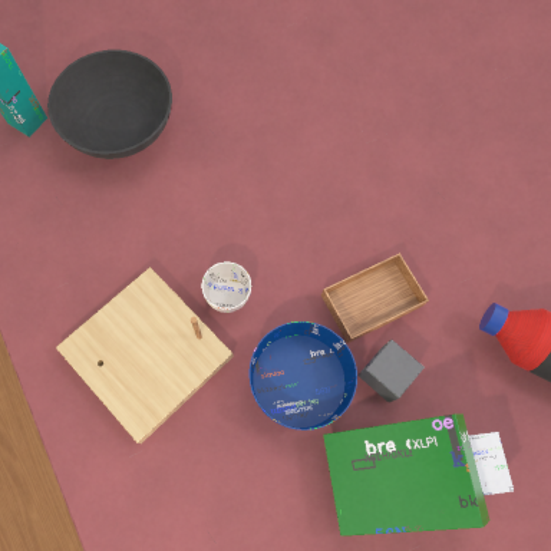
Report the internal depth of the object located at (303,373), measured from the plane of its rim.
41 millimeters

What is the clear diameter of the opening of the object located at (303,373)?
98 millimeters

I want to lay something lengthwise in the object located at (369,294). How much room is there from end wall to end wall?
87 millimeters

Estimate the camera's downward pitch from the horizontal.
71°

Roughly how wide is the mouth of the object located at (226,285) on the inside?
47 millimeters

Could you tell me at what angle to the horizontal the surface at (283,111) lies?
0°

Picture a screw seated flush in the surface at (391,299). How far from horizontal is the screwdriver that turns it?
90°

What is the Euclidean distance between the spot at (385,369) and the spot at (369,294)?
93 millimeters

